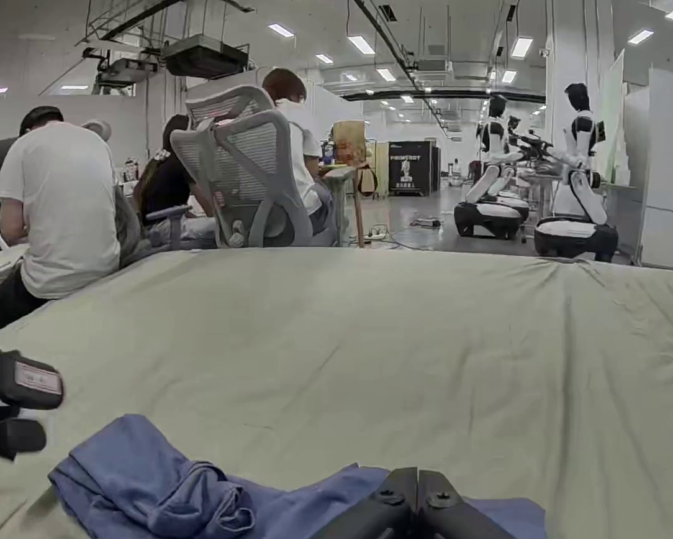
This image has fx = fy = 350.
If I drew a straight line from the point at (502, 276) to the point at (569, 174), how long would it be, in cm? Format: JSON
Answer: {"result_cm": 230.3}
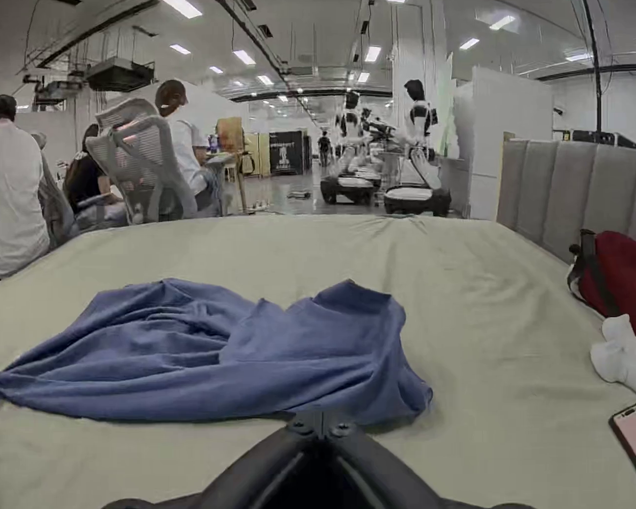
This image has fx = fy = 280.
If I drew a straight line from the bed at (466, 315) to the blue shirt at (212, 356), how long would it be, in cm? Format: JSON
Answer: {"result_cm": 37.7}
